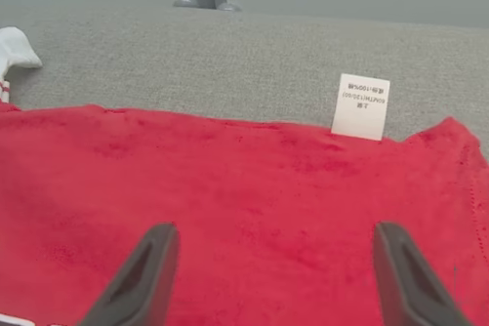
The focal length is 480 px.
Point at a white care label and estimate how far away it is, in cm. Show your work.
Location: (364, 91)
Endpoints: (356, 136), (366, 77)
Apparent size = sqrt((366 - 356)**2 + (136 - 77)**2) = 60 px
True size ~ 2.9 cm
Depth = focal length * true size / apparent size = 480 * 2.9 / 60 = 23.2 cm
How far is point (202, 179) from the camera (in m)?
0.221
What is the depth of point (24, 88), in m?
0.278
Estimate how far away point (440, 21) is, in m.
0.619
